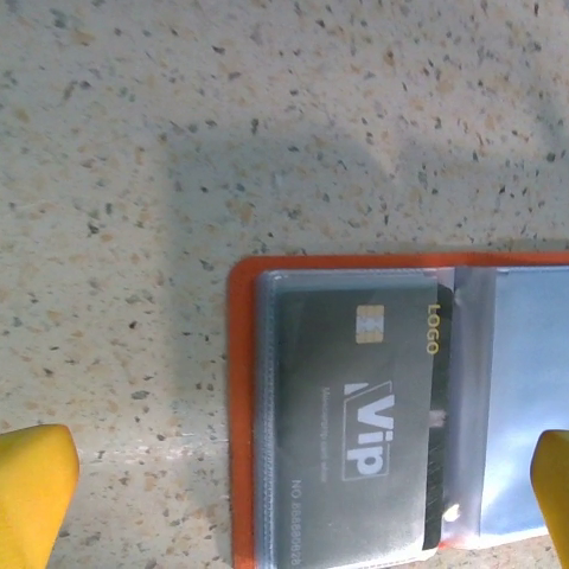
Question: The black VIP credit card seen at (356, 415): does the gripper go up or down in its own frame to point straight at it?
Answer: down

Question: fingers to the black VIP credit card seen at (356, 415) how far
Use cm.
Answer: 4.6

